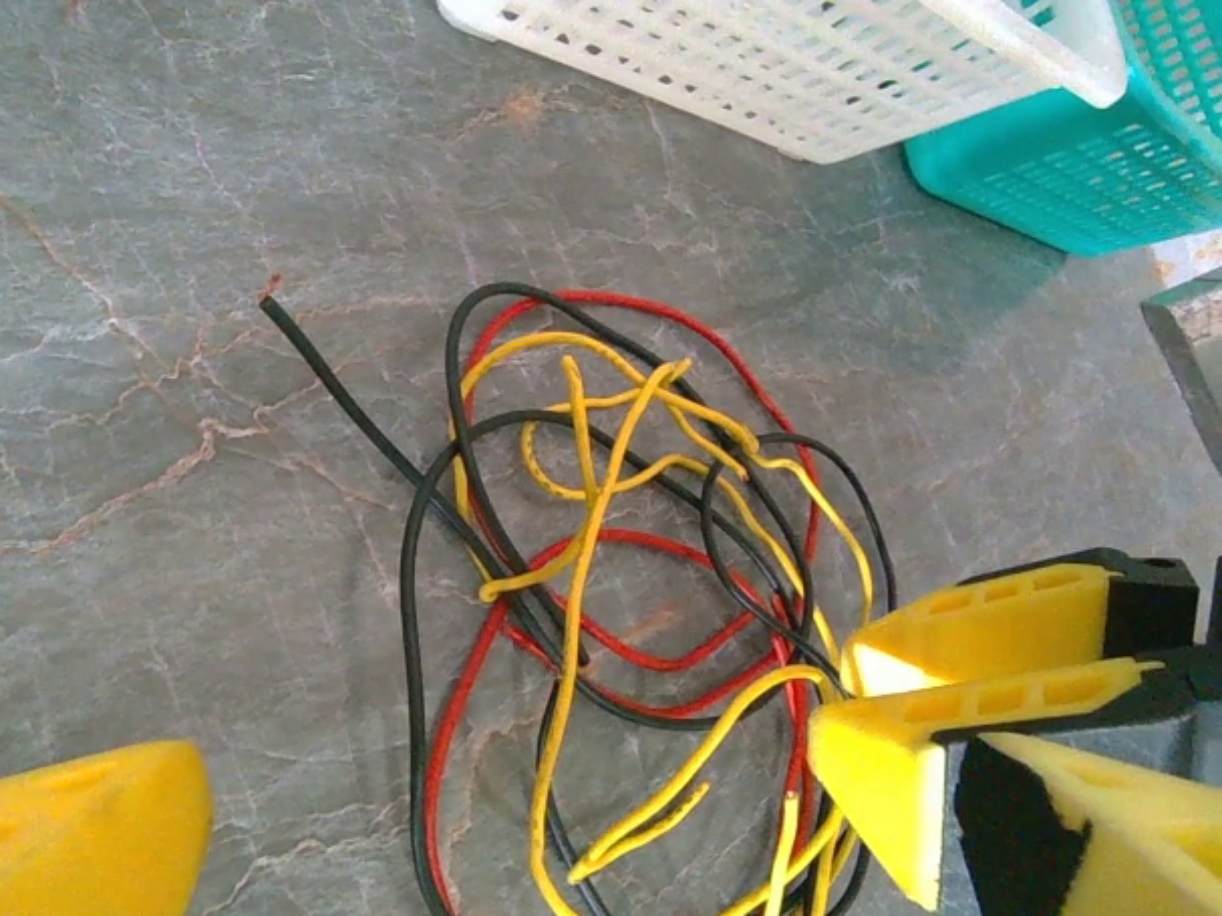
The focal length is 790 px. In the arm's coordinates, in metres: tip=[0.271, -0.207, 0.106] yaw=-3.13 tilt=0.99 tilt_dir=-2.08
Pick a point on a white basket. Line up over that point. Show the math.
White basket: pixel (822, 79)
Where the gripper would land: (314, 780)
Offset right in the picture ≈ 0.130 m
Offset up in the picture ≈ 0.222 m
Picture right, in the arm's axes = (cos(yaw), sin(yaw)) = (cos(-3.13), sin(-3.13)) = (-1.000, -0.012)
Picture up, in the arm's axes = (-sin(yaw), cos(yaw)) = (0.012, -1.000)
Move = offset right × picture right + offset up × picture up = 0.130 × (-1.000, -0.012) + 0.222 × (0.012, -1.000) = (-0.127, -0.224) m
New position = tip + move = (0.271, -0.207) + (-0.127, -0.224) = (0.144, -0.431) m
Distance to move = √((-0.127)² + (-0.224)²) = 0.257 m
Lined up already (within 0.02 m)? 0.257 ≥ 0.02, so no
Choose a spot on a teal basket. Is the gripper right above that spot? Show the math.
Teal basket: pixel (1076, 176)
Where the gripper would land: (314, 780)
Offset right in the picture ≈ 0.309 m
Offset up in the picture ≈ 0.263 m
Picture right, in the arm's axes = (cos(yaw), sin(yaw)) = (cos(-3.13), sin(-3.13)) = (-1.000, -0.012)
Picture up, in the arm's axes = (-sin(yaw), cos(yaw)) = (0.012, -1.000)
Move = offset right × picture right + offset up × picture up = 0.309 × (-1.000, -0.012) + 0.263 × (0.012, -1.000) = (-0.306, -0.267) m
New position = tip + move = (0.271, -0.207) + (-0.306, -0.267) = (-0.035, -0.474) m
Distance to move = √((-0.306)² + (-0.267)²) = 0.406 m
Lined up (within 0.02 m)? 0.406 ≥ 0.02, so no
